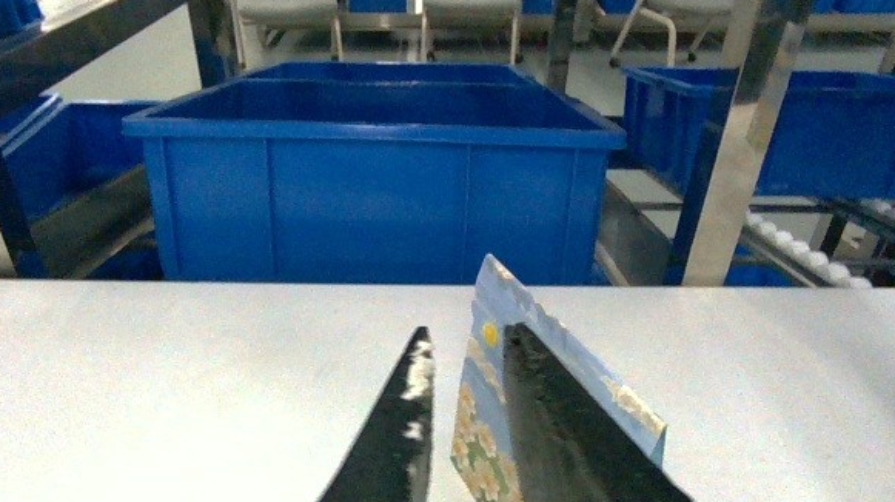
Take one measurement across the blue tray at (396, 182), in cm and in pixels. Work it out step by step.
Actual size ≈ 43.9 cm
Edges: (150, 178), (603, 187)
Size in pixels = √((603 - 150)² + (187 - 178)²) = 453 px
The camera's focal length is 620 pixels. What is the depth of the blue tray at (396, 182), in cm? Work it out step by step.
Distance from the camera = focal length × actual size / size in pixels = 620 × 43.9 / 453 = 60.1 cm
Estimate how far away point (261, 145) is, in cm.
58.4
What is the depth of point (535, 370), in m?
0.087
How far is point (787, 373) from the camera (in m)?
0.461
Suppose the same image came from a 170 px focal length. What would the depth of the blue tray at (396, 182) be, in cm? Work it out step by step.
Distance from the camera = focal length × actual size / size in pixels = 170 × 43.9 / 453 = 16.5 cm
